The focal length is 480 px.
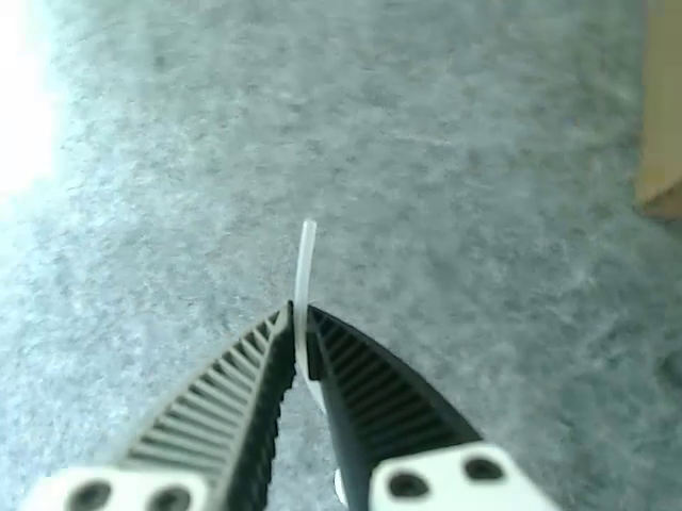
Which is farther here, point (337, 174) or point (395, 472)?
point (337, 174)

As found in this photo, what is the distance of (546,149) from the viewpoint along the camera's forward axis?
0.195 meters

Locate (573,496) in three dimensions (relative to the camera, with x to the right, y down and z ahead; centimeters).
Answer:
(8.6, 8.7, 17.7)

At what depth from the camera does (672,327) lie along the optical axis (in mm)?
176

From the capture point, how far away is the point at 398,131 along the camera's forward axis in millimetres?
210

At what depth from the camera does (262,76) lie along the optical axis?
228mm

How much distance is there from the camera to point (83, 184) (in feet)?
0.785

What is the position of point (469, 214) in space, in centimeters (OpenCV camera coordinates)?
(5.3, -1.9, 19.8)

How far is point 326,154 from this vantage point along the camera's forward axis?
0.216 metres

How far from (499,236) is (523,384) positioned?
0.191ft

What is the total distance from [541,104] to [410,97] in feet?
0.177

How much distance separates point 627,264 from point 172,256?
0.627 ft

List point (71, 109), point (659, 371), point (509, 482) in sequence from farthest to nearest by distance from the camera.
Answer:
point (71, 109) → point (659, 371) → point (509, 482)

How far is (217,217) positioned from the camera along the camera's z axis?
22.2 cm

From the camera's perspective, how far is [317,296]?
0.208 meters

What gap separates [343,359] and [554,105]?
149mm

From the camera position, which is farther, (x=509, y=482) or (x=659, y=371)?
(x=659, y=371)

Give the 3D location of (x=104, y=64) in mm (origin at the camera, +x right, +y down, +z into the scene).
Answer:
(-120, -100, 246)

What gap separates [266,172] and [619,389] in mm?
167

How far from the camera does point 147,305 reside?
0.733 ft

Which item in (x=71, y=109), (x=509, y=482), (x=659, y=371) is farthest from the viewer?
(x=71, y=109)

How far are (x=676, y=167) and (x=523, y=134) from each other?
5.7 centimetres

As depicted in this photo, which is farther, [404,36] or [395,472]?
[404,36]
